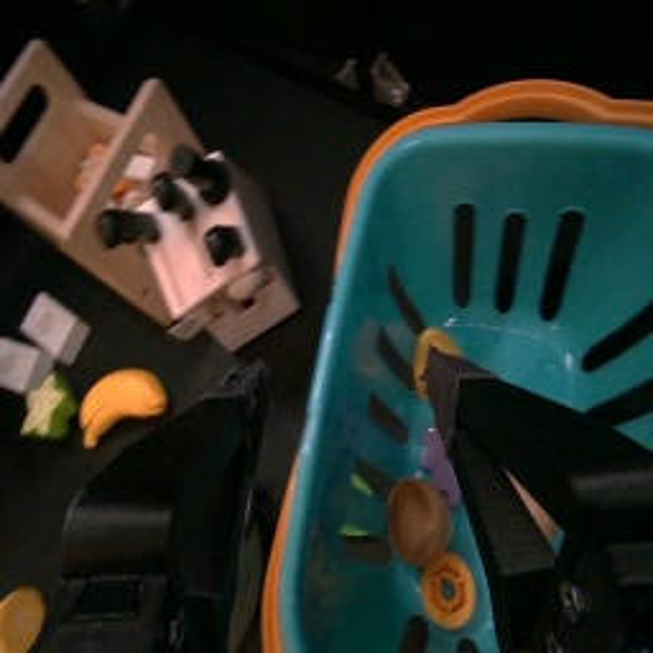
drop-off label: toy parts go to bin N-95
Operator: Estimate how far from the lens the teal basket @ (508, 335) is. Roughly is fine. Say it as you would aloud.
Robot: two hundred ninety-nine millimetres
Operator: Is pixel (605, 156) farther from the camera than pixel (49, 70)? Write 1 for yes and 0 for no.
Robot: 0
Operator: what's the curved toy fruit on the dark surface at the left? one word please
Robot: banana
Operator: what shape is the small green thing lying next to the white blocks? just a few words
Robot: like a star
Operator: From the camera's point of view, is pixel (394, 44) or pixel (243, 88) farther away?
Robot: pixel (243, 88)
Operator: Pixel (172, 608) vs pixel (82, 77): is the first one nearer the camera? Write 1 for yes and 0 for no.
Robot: 1
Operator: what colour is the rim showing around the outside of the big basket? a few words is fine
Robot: it's orange
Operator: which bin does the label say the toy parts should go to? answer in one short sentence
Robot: the toy parts should go to bin N-95.
